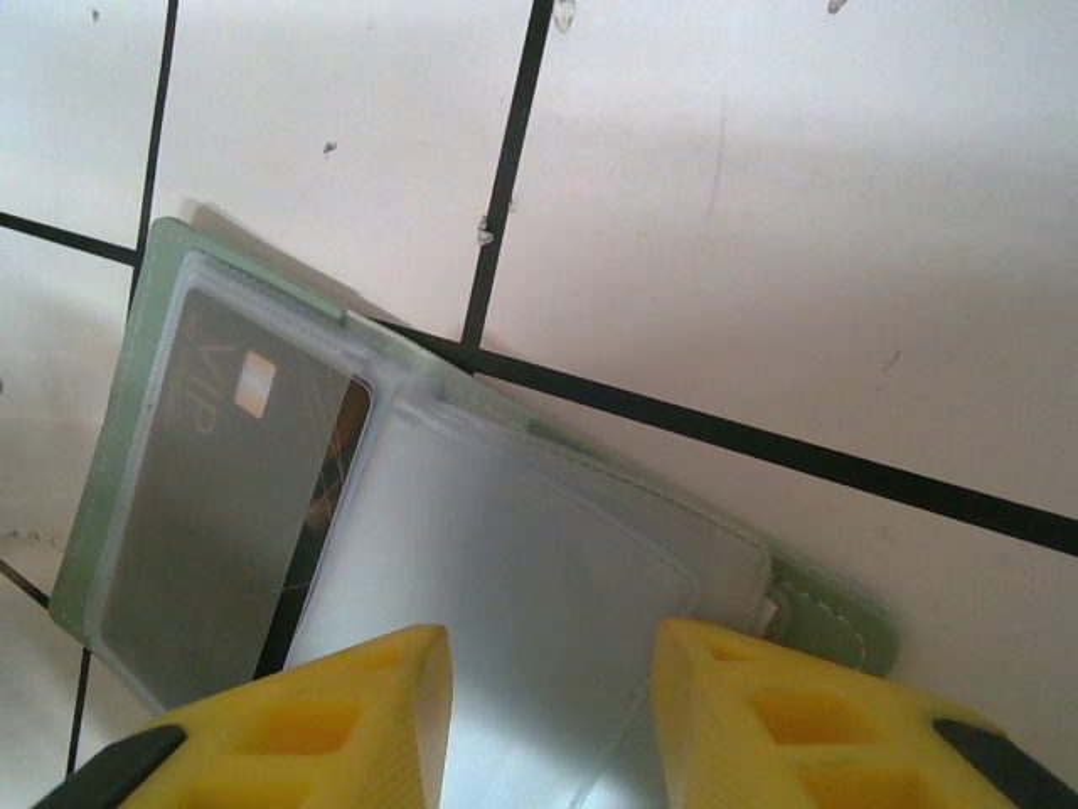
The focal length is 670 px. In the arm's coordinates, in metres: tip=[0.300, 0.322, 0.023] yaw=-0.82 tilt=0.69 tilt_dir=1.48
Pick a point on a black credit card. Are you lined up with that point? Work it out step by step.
Black credit card: pixel (256, 428)
Where the gripper would land, going straight down: (575, 643)
Error right in the image ~ -0.069 m
Error up in the image ~ 0.033 m
Image right, in the arm's axes = (cos(yaw), sin(yaw)) = (cos(-0.82), sin(-0.82)) = (0.682, -0.731)
Image up, in the arm's axes = (-sin(yaw), cos(yaw)) = (0.731, 0.682)
Move = error right * image right + error up * image up = -0.069 * (0.682, -0.731) + 0.033 * (0.731, 0.682) = (-0.023, 0.073) m
Target = tip + move = (0.300, 0.322) + (-0.023, 0.073) = (0.277, 0.395) m
Distance to move = sqrt((-0.023)**2 + 0.073**2) = 0.077 m
Lined up (within 0.02 m)? 0.077 >= 0.02, so no
